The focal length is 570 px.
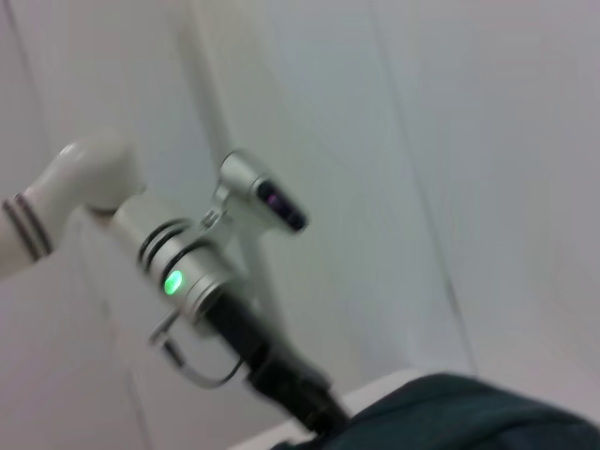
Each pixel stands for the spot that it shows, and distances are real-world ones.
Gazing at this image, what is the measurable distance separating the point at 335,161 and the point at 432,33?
360mm

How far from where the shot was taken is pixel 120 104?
130.1 cm

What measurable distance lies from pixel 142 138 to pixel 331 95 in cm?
56.9

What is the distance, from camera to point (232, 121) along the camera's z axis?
4.255 ft

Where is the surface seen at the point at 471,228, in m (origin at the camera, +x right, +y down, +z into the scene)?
(0.202, 0.001, 0.700)

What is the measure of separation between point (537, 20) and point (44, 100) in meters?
1.128

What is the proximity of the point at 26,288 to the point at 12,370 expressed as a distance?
196 millimetres

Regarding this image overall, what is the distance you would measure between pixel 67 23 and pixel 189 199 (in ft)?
1.557

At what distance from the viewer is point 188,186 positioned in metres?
1.322

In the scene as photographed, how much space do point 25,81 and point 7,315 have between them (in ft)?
1.782

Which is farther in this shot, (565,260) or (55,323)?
(55,323)

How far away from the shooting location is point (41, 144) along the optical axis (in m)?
1.314

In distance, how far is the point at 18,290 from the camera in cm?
133.9

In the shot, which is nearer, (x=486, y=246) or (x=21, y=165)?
(x=486, y=246)

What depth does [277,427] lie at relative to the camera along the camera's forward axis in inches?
33.42

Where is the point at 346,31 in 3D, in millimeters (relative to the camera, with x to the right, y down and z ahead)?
(57, -279, 813)

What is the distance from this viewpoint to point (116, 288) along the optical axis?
133.5cm

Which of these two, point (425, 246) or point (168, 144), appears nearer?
point (425, 246)

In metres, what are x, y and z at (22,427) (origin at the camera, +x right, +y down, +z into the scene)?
(-0.663, 0.468, 1.339)

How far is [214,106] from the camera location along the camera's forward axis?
130.0cm

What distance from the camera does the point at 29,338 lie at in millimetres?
1342

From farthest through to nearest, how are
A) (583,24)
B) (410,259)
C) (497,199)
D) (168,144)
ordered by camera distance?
(168,144)
(410,259)
(497,199)
(583,24)

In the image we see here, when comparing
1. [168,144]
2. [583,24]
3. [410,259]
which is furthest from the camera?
[168,144]
